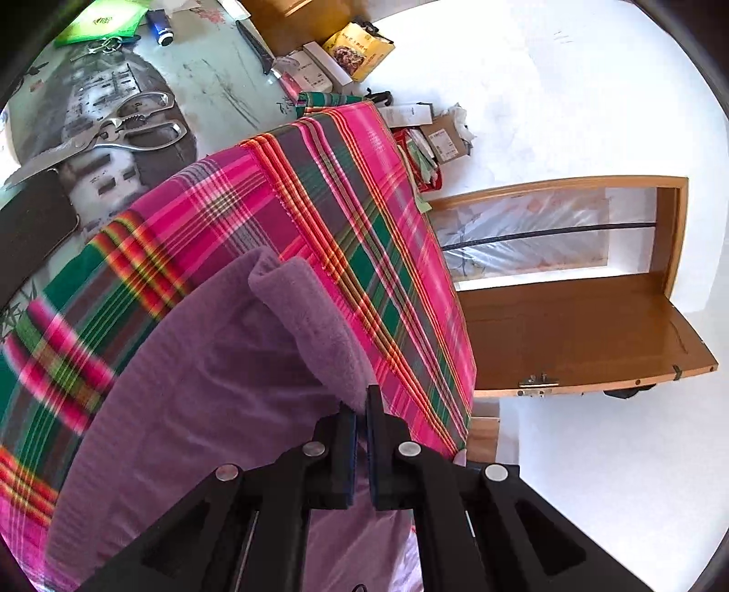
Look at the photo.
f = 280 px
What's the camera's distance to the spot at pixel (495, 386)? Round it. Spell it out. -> one hundred seven centimetres
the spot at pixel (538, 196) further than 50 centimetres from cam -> yes
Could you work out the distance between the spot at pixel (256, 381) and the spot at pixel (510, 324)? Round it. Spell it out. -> one hundred sixty centimetres
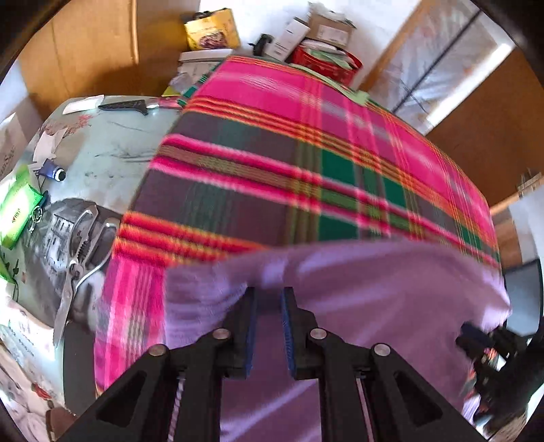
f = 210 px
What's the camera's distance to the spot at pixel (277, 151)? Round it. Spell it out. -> seventeen centimetres
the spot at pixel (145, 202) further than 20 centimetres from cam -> no
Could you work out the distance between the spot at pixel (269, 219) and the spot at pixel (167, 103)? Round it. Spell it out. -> thirty-four centimetres
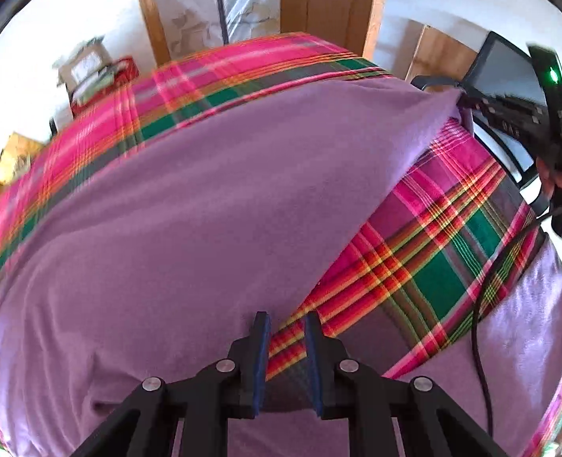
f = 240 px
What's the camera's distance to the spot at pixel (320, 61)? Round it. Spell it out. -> twenty-nine centimetres
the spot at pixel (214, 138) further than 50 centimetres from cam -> no
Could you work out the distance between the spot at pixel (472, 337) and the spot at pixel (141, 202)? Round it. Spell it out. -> twenty-six centimetres
